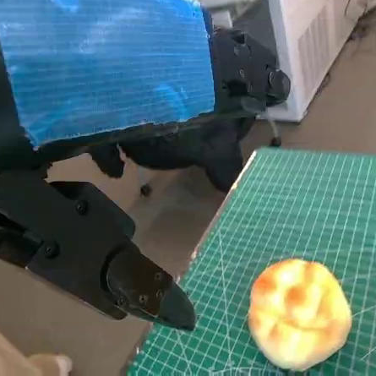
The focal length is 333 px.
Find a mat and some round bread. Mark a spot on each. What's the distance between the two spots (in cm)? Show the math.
Mat: at (366, 215), depth ≈ 33.3 cm
Round bread: at (298, 313), depth ≈ 23.2 cm
Offset in the image plane ≈ 11.0 cm
Depth offset = 33.3 − 23.2 = 10.1 cm
Distance = √(offset in the image plane² + depth offset²) = √(11.0² + 10.1²) = 14.9 cm
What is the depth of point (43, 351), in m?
1.153
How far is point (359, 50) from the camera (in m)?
2.197
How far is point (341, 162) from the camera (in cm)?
40.0
